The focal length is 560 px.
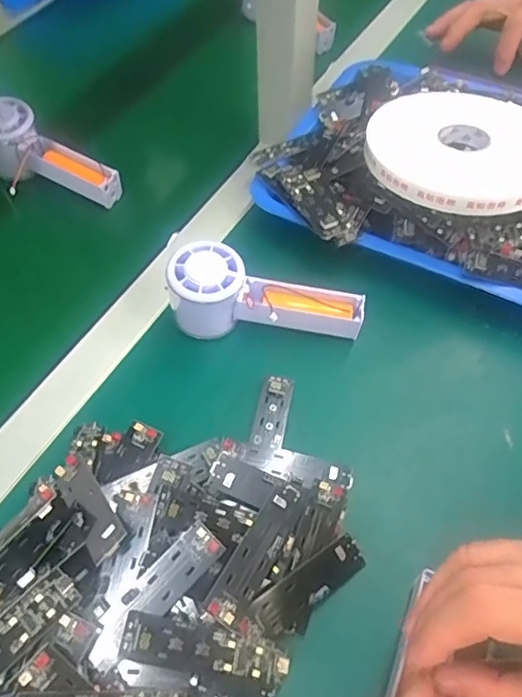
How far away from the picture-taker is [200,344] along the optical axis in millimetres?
453

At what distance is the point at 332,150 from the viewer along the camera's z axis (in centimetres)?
51.1

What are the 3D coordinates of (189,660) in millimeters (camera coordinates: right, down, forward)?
(-39, 167, 299)

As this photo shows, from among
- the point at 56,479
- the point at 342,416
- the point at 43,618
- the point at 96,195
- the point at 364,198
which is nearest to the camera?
the point at 43,618

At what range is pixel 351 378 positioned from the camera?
436 mm

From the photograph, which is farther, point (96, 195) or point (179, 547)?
point (96, 195)

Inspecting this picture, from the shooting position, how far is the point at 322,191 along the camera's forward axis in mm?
483

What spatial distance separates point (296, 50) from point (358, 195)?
144 mm

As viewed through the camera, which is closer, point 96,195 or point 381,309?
point 381,309

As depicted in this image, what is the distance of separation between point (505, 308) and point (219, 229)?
10.06 inches

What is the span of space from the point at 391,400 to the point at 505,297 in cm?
11.7

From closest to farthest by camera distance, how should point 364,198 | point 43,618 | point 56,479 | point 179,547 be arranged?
point 43,618
point 179,547
point 56,479
point 364,198

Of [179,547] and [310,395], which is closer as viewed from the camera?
[179,547]

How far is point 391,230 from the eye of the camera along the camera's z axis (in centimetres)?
46.4

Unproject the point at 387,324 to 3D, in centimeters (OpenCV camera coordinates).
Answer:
(10.3, -2.0, 45.4)

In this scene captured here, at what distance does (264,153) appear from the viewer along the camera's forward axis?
1.735 feet

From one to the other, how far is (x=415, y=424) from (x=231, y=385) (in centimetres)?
14.7

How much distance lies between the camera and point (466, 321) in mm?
441

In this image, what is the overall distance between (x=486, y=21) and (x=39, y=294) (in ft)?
2.95

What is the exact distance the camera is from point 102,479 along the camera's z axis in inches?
14.21

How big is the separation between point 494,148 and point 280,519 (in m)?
0.33

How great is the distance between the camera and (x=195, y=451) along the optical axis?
0.38 meters

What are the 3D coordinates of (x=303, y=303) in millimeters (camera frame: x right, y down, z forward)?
(33, -35, 431)
